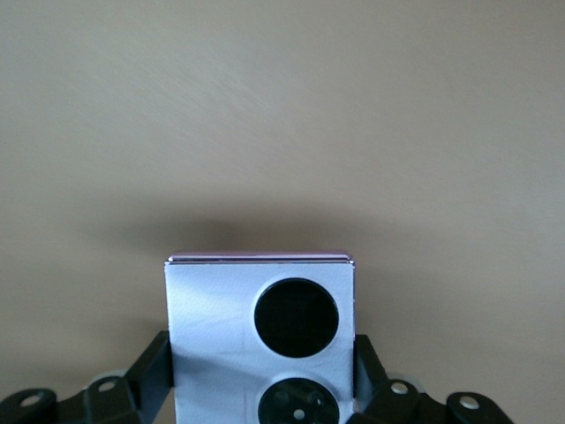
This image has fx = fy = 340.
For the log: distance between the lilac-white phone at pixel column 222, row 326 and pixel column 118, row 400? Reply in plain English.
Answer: The actual distance between the lilac-white phone at pixel column 222, row 326 and pixel column 118, row 400 is close to 4.3 centimeters.
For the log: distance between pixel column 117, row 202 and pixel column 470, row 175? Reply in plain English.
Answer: The actual distance between pixel column 117, row 202 and pixel column 470, row 175 is close to 20.4 centimeters.
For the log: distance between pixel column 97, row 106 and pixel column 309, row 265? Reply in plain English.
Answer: The actual distance between pixel column 97, row 106 and pixel column 309, row 265 is close to 14.0 centimeters.
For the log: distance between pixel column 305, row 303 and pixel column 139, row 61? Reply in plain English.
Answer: The actual distance between pixel column 305, row 303 and pixel column 139, row 61 is close to 14.8 centimeters.
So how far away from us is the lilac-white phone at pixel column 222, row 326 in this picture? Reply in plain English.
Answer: The camera sees the lilac-white phone at pixel column 222, row 326 at a depth of 13.5 centimeters.
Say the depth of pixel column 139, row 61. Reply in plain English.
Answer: From the viewpoint of this photo, pixel column 139, row 61 is 17.7 centimeters away.
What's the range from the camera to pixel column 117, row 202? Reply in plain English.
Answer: Pixel column 117, row 202 sits 18.6 centimeters from the camera.
